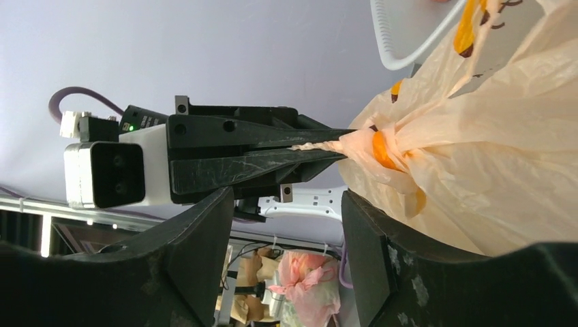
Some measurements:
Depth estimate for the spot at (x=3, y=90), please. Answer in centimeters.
Roughly 66.1cm.
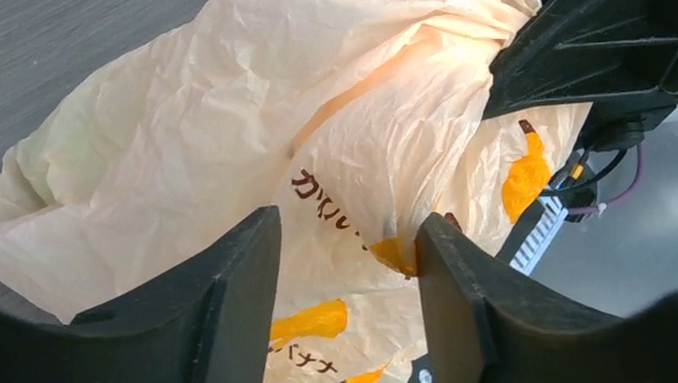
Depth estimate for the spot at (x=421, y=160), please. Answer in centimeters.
Roughly 14.6cm.
